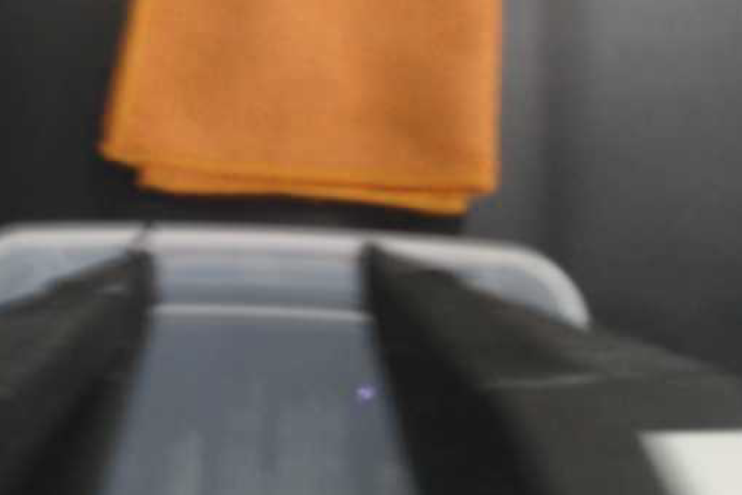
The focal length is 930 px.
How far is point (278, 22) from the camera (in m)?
0.374
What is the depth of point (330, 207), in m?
0.370
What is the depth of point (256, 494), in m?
0.351
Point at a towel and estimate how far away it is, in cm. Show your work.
Position in the image: (315, 43)
Edges: (125, 36), (500, 48)
Size in the image = sqrt((500 - 125)**2 + (48 - 36)**2) = 375 px
True size ~ 15.1 cm
Depth = focal length * true size / size in the image = 930 * 15.1 / 375 = 37.4 cm
